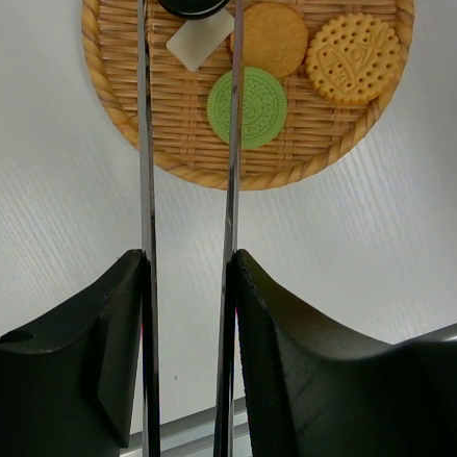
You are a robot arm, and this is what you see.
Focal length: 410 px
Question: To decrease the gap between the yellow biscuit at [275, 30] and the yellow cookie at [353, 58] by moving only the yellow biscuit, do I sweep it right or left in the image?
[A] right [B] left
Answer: A

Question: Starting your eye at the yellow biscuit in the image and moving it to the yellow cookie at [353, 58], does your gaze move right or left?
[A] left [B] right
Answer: B

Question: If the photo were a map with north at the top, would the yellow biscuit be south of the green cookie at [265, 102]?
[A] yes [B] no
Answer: B

